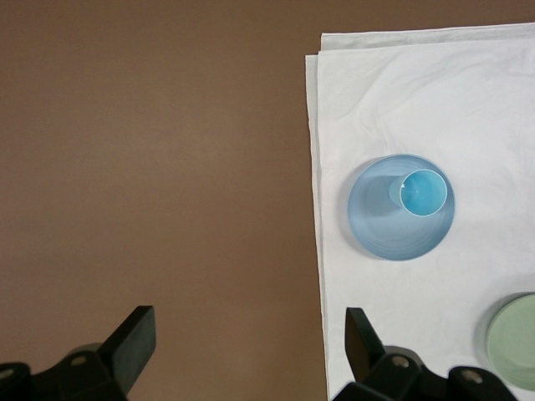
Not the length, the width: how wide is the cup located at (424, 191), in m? 0.096m
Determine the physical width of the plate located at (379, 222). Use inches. 7.7in
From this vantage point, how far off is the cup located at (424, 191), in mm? 570mm
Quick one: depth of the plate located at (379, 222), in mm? 609mm
